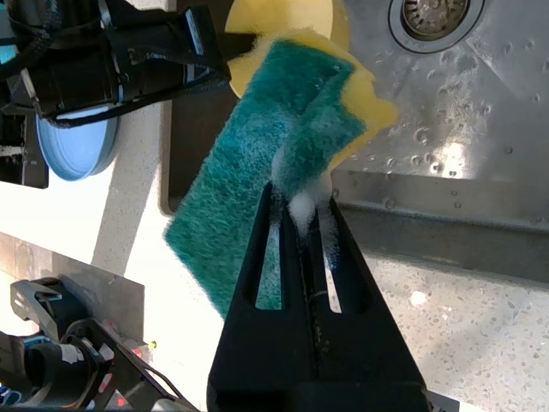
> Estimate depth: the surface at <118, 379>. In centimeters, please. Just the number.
57.5
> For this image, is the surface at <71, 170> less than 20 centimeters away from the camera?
no
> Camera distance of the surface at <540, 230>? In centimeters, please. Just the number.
44.3
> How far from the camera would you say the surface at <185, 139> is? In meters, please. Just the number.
0.507
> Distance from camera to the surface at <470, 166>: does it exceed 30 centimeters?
yes
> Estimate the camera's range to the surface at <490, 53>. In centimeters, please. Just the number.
45.4
